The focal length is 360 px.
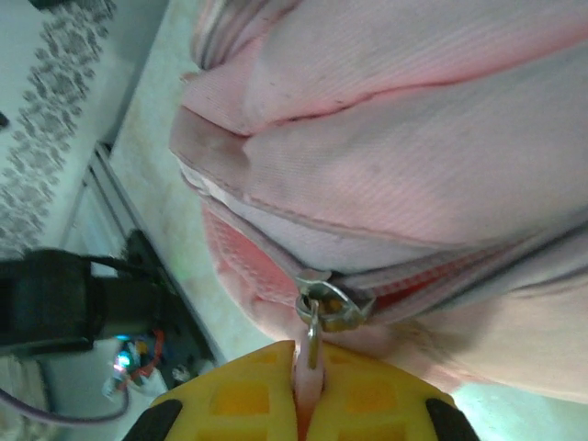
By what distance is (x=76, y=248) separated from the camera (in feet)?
1.876

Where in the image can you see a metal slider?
(331, 305)

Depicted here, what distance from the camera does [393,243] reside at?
0.233 feet

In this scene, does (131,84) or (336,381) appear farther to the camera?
(131,84)

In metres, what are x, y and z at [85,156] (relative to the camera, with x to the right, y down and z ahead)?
(-0.330, -0.107, 0.567)

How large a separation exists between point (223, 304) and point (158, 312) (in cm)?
8.5

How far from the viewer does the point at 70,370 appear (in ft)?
1.773

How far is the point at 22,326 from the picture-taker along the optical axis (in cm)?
26.3

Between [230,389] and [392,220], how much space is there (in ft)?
0.149

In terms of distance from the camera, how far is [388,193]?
0.069 metres

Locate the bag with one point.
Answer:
(395, 138)

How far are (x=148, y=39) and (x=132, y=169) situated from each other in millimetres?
206

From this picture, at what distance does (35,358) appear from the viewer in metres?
0.280

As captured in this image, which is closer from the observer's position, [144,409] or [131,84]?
[144,409]

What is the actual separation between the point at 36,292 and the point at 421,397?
307 mm

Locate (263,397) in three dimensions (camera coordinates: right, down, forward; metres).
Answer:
(-0.006, 0.034, 0.071)

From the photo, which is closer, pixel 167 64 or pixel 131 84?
pixel 167 64

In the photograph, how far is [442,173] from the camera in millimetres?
66

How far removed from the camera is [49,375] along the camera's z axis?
59.8 cm
